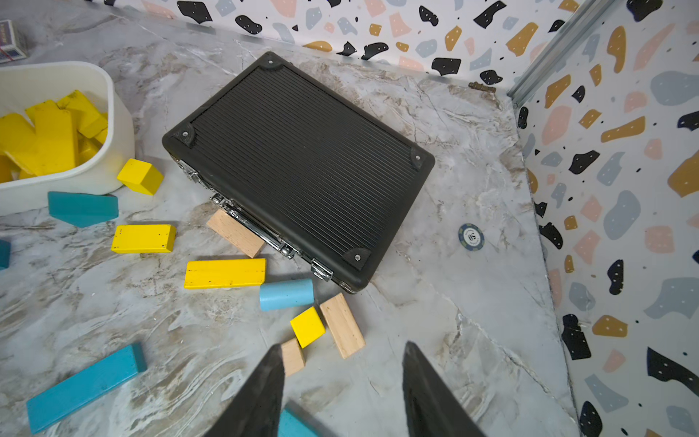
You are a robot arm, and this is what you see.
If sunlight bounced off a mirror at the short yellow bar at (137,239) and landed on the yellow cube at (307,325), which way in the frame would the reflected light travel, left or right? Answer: right
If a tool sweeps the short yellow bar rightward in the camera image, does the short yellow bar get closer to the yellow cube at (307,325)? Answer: yes
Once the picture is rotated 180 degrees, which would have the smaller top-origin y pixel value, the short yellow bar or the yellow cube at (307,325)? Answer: the yellow cube
